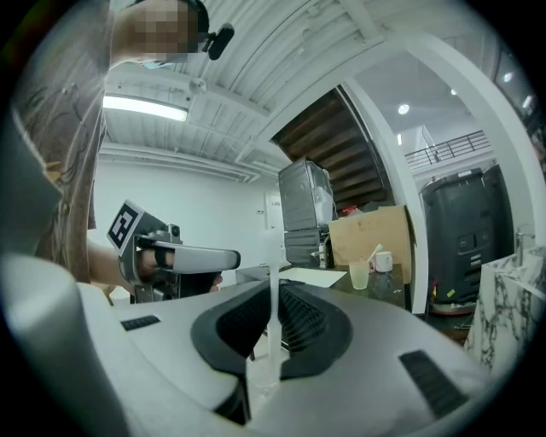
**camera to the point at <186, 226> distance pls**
2.155m.

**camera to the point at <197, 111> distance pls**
1.350m.

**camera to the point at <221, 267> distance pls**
0.155m.

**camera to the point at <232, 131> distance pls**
1.874m.

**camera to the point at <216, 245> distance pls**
2.429m.

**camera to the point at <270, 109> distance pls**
1.548m.

